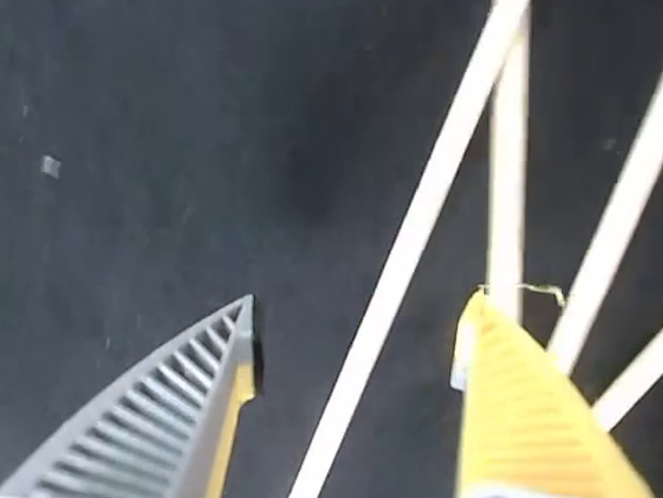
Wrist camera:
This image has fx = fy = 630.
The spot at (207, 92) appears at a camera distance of 139 millimeters.
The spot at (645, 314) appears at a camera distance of 147 millimeters.
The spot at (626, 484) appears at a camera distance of 85 millimeters.
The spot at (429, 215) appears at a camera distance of 144 millimeters.
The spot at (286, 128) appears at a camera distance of 140 millimeters.
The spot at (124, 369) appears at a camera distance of 160 millimeters.
